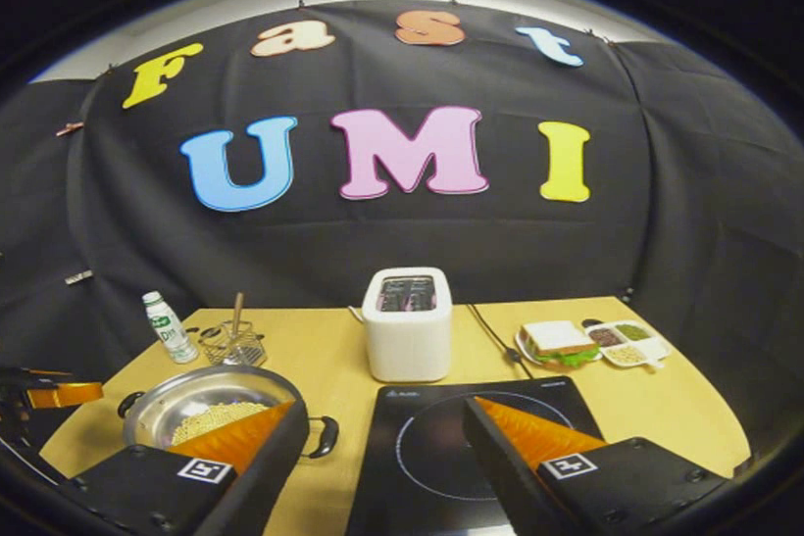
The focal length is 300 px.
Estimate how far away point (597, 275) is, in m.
0.731
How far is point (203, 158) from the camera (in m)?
0.604
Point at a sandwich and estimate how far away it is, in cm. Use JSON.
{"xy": [558, 343], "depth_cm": 42.1}
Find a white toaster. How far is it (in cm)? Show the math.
Pixel: (405, 307)
Opposite edges: (365, 324), (450, 324)
Size in pixels = 450 − 365 = 85 px
True size ≈ 11.4 cm
Depth = focal length × true size ÷ size in pixels = 300 × 11.4 ÷ 85 = 40.2 cm
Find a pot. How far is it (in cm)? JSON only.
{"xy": [152, 410], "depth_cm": 30.6}
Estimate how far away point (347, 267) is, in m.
0.781
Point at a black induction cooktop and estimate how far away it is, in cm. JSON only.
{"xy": [427, 522], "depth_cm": 19.4}
